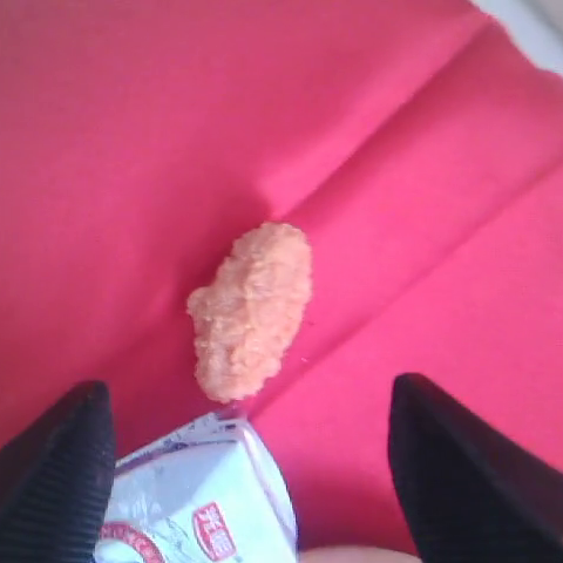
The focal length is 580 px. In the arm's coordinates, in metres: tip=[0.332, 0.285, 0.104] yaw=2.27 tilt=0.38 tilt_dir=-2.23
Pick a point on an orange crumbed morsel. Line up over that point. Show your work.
Orange crumbed morsel: at (252, 312)
Going straight down, the gripper lands at: (262, 352)
Offset right in the image ~ -0.004 m
Offset up in the image ~ 0.015 m
Image right, in the arm's axes = (cos(yaw), sin(yaw)) = (cos(2.27), sin(2.27)) = (-0.644, 0.765)
Image up, in the arm's axes = (-sin(yaw), cos(yaw)) = (-0.765, -0.644)
Move = offset right * image right + offset up * image up = -0.004 * (-0.644, 0.765) + 0.015 * (-0.765, -0.644) = (-0.009, -0.013) m
Target = tip + move = (0.332, 0.285) + (-0.009, -0.013) = (0.323, 0.272) m
Distance to move = sqrt((-0.009)**2 + (-0.013)**2) = 0.016 m
Lined up before the move (within 0.02 m)? 0.016 < 0.02, so yes
